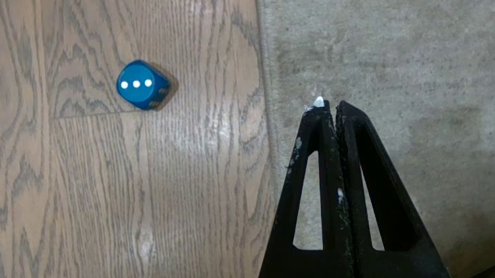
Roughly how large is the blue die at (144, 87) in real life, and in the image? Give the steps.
Real size ≈ 5.8 cm
Opposite edges: (123, 70), (161, 101)
Size in the image = √((161 - 123)² + (101 - 70)²) = 49 px
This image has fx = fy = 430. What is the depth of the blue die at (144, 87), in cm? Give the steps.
Distance = focal length × real size / size in the image = 430 × 5.8 / 49 = 50.9 cm
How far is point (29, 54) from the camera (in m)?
0.57
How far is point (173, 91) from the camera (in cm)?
57.0
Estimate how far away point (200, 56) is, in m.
0.57
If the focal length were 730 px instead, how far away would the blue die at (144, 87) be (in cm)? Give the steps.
Distance = focal length × real size / size in the image = 730 × 5.8 / 49 = 86.4 cm
